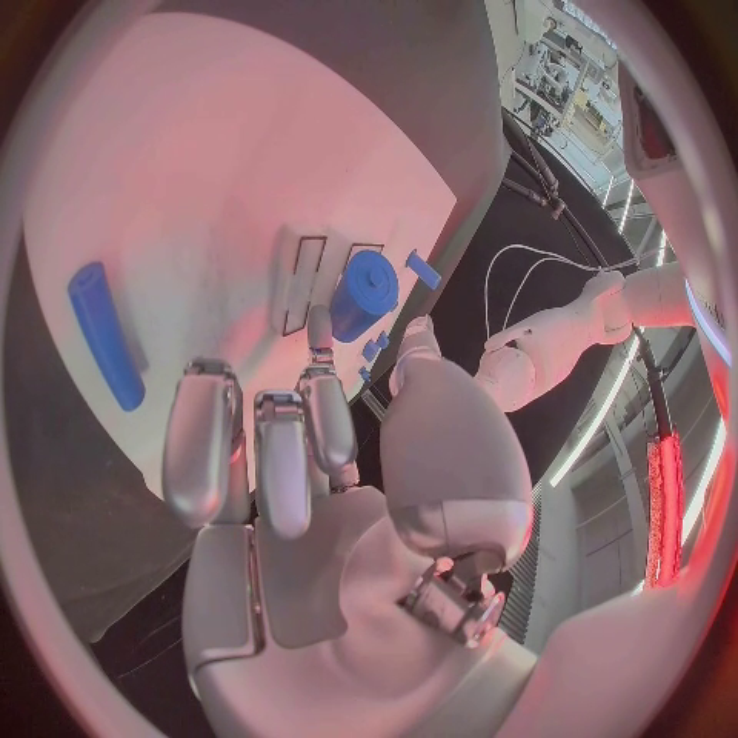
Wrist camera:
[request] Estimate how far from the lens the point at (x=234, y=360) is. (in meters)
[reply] 0.116 meters from the camera.
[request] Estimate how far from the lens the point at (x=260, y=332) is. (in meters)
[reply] 0.123 meters from the camera.
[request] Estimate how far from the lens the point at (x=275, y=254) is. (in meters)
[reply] 0.099 meters from the camera.
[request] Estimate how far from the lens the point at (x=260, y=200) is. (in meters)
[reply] 0.074 meters from the camera.
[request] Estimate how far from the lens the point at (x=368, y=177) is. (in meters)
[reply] 0.113 meters from the camera.
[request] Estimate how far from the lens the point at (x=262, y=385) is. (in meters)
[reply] 0.155 meters from the camera.
